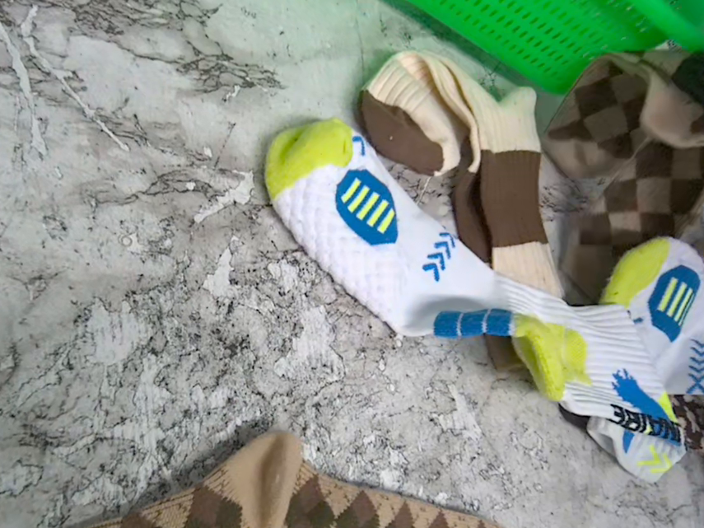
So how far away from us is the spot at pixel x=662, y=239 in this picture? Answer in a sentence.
It's roughly 44.1 cm from the lens.
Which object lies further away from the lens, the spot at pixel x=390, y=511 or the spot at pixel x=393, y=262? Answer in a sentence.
The spot at pixel x=393, y=262 is further.
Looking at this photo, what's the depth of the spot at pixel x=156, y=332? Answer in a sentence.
The camera is 23.9 cm from the spot at pixel x=156, y=332.
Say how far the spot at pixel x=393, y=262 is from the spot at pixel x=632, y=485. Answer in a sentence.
It comes to 23.8 cm.
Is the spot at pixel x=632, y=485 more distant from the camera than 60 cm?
no
